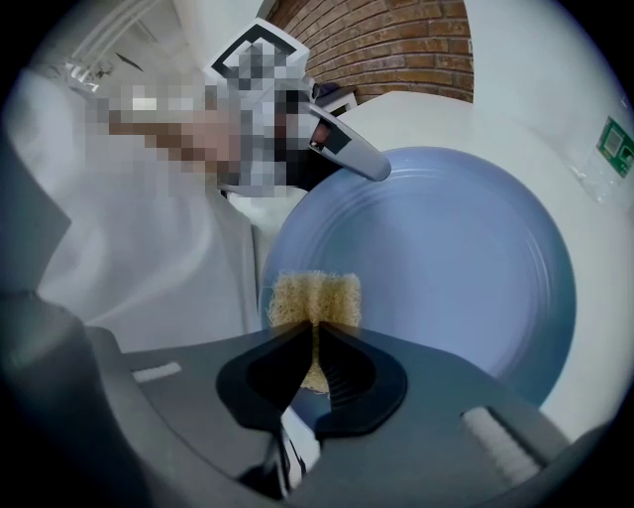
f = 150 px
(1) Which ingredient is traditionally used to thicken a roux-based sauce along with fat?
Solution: Flour.
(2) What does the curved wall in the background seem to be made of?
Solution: It seems to be made of reddish-brown bricks.
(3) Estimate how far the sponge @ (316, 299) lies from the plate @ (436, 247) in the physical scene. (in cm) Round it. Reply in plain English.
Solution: Looks like 11 cm.
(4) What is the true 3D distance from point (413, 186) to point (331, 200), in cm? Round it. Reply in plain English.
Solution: I get 9 cm.
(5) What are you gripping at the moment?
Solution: A yellowish, rough-textured sponge.
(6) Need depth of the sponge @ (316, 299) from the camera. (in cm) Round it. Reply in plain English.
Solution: 12 cm or so.
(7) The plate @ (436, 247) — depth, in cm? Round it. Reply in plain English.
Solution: The camera is 11 cm from the plate @ (436, 247).
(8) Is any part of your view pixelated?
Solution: Yes, an area towards the upper left.
